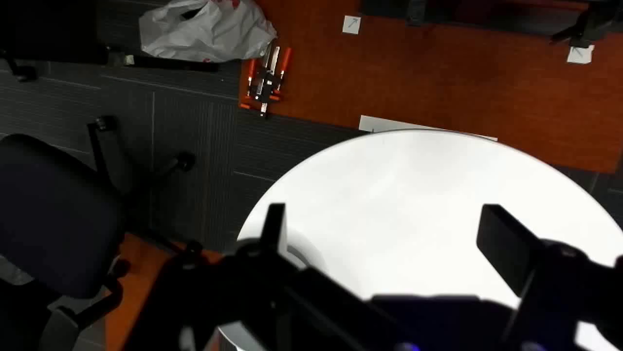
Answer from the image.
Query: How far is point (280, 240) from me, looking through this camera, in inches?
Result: ~5.1 in
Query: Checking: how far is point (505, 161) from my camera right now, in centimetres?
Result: ~44.8 cm
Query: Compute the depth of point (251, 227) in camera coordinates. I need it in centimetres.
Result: ~54.4 cm
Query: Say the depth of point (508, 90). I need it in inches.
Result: ~43.7 in
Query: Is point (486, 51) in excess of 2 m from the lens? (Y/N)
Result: N
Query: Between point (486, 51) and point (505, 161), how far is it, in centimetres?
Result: ~79.8 cm
